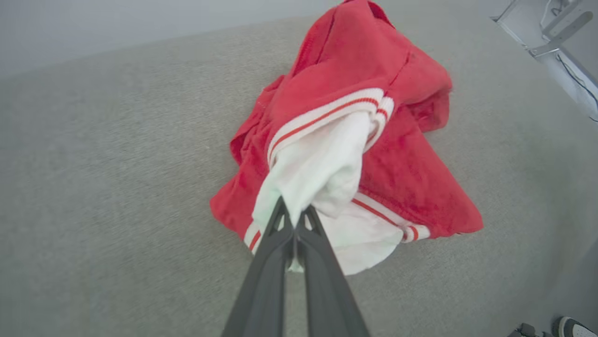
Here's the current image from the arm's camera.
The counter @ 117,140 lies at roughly 21.8 cm from the camera.
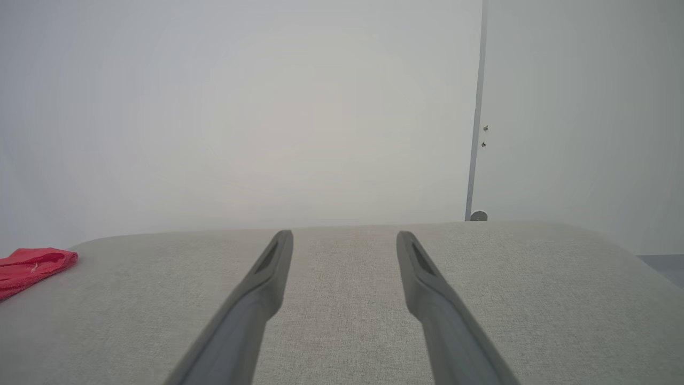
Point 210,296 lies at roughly 33.6 cm from the camera.
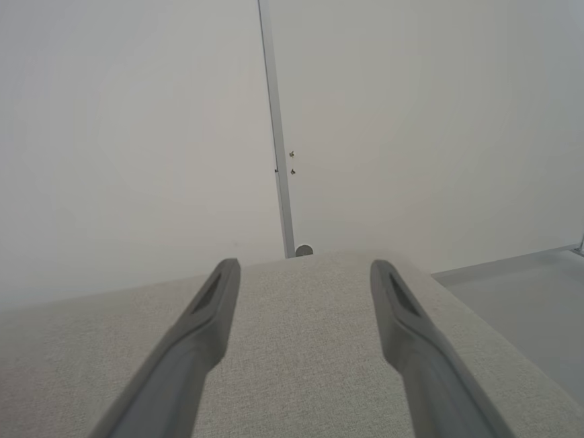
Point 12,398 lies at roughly 29.6 cm from the camera.
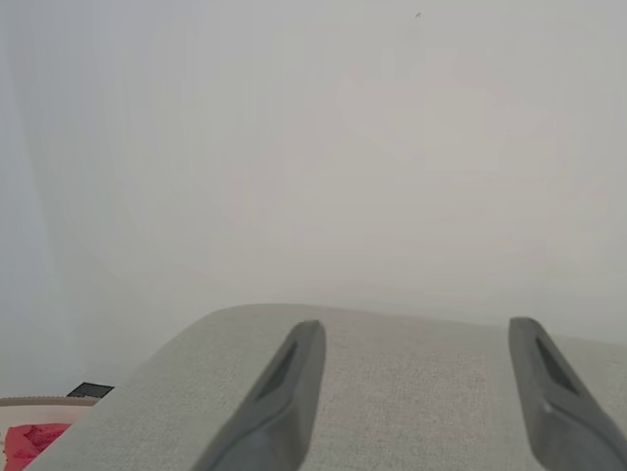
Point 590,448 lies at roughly 6.2 cm from the camera.
